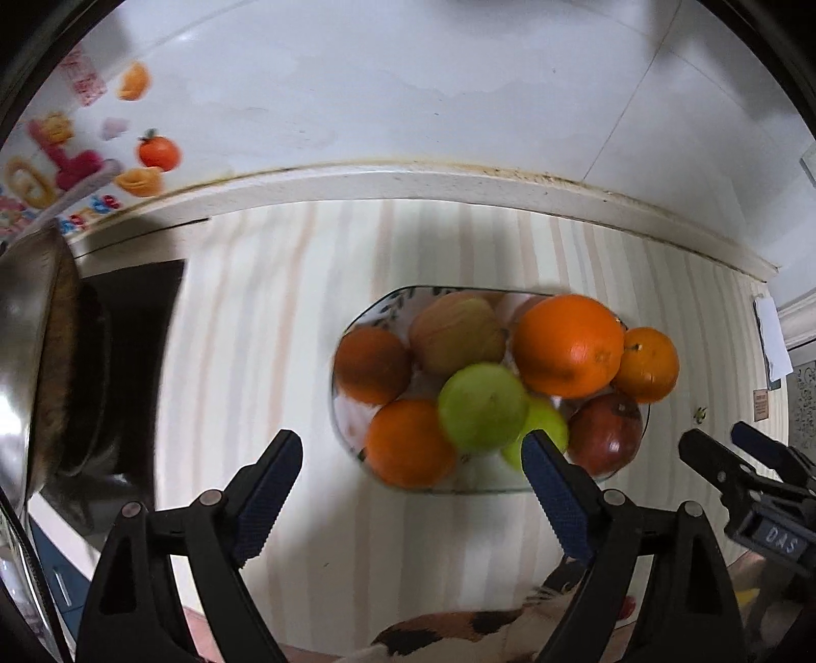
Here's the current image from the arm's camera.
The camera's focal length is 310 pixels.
[request] Please report the distance between the lens and the green apple seen at (483, 401). (Unit: centimeters)
[reply] approx. 16.1 cm
[request] Looking at the green apple seen at (483, 401), how wide is it in centimeters?
[reply] approx. 5.1 cm
